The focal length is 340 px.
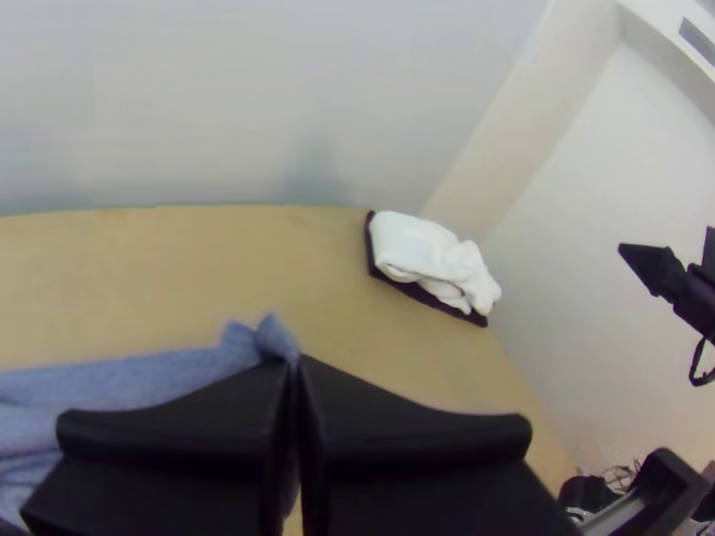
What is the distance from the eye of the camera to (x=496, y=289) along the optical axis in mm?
630

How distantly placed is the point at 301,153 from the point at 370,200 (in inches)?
11.67

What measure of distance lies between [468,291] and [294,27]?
510 millimetres

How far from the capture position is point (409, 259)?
0.526m

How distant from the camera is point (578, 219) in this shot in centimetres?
149.9

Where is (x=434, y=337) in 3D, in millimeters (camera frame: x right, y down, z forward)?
(132, 115, 558)

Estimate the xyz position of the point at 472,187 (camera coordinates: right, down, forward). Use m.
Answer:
(0.434, -0.296, 1.204)

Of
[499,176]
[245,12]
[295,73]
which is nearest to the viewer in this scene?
[245,12]

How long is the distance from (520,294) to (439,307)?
1387 mm

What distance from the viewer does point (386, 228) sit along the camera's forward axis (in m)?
0.586

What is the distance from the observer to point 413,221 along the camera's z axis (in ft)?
2.118

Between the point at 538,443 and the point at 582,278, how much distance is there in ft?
4.332

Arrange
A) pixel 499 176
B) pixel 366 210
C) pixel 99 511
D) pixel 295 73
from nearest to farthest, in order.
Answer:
pixel 99 511, pixel 295 73, pixel 366 210, pixel 499 176

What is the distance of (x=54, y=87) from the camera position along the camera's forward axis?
242 mm

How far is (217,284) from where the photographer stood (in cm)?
40.3

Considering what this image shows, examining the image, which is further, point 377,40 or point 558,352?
point 558,352

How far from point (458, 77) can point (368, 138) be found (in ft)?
0.931

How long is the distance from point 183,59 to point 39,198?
0.281 metres

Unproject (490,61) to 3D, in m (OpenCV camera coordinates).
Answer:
(0.366, -0.520, 0.718)

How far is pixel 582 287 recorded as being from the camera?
150.9 centimetres

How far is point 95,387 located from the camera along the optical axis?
22.5 cm

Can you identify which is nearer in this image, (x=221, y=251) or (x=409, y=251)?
(x=221, y=251)
